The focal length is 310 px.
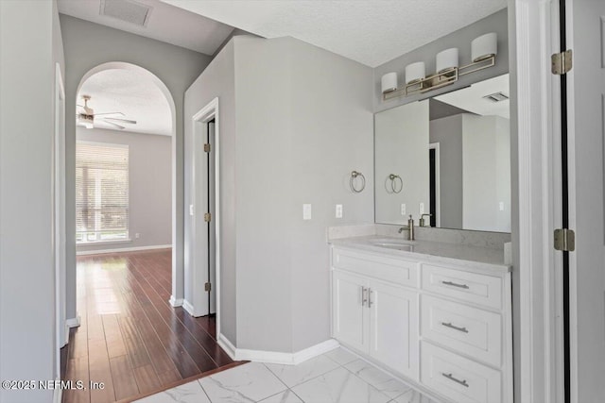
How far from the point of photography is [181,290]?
3604 millimetres

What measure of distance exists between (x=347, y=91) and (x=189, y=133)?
183 centimetres

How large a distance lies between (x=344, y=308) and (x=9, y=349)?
6.47 feet

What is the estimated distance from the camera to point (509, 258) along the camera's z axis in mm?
1508

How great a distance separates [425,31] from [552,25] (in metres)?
0.98

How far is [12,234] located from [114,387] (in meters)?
1.18

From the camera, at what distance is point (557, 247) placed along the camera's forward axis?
1391 millimetres

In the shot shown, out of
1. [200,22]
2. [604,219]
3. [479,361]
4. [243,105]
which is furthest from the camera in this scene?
[200,22]

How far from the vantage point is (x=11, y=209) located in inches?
60.7

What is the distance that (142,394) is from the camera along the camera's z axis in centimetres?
194

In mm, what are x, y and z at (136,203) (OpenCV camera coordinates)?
(-3997, 46, 7445)

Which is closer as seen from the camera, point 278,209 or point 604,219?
point 604,219

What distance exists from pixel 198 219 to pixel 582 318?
3052 mm

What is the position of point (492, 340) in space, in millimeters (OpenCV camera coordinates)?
(948, 692, 1538)

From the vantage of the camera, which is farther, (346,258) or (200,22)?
(200,22)

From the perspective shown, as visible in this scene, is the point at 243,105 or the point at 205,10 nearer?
the point at 205,10

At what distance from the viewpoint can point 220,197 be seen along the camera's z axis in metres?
2.64

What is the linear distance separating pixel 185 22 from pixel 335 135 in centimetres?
197

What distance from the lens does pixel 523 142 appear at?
146 centimetres

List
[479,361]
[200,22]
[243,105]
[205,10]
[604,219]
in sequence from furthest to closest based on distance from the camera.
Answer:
[200,22] > [243,105] > [205,10] > [479,361] > [604,219]

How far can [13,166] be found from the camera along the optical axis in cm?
154

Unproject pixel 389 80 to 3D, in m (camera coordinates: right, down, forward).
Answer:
(0.74, -1.02, 2.61)

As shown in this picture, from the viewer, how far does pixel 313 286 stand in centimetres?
246
